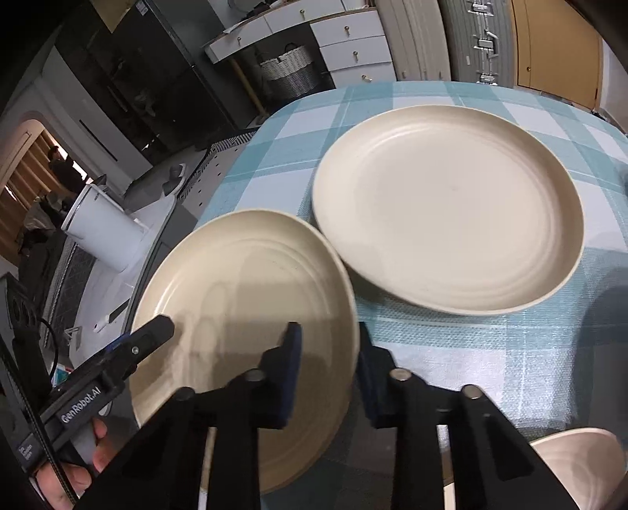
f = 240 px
<question>From the camera, how far is the surface at [412, 147]? No need to be exact.</question>
<answer>18 cm</answer>
<question>What is the depth value of the surface at [263, 82]? No need to be exact.</question>
<answer>115 cm</answer>
<question>Which is the far one, the surface at [241, 82] or the surface at [288, 342]?</question>
<answer>the surface at [241, 82]</answer>
<question>Depth check: is the surface at [192, 188] in front of the surface at [183, 322] from the camera's point of view? Reply YES or NO.</question>
<answer>NO</answer>
